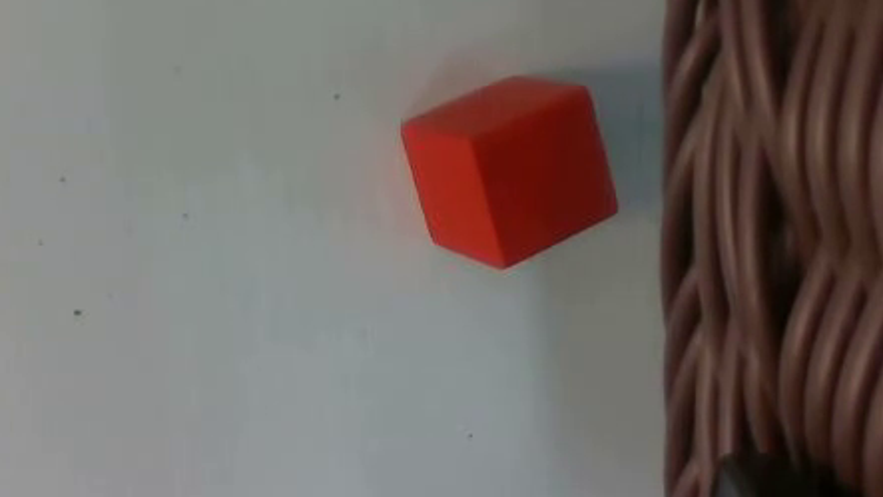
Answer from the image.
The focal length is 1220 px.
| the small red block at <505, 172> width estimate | 39 mm |
